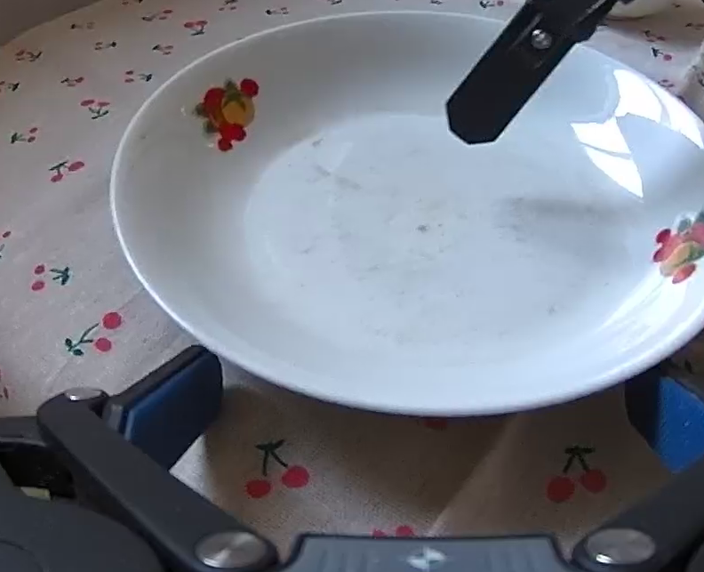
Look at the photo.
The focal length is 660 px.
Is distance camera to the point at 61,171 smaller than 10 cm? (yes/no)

No.

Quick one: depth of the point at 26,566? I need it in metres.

About 0.059 m.

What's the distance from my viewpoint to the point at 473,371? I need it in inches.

About 6.1 in.

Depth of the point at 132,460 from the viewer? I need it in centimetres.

About 8.3 cm.

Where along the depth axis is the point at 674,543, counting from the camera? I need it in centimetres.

About 6.1 cm.

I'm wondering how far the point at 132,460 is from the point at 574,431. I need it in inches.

About 4.3 in.

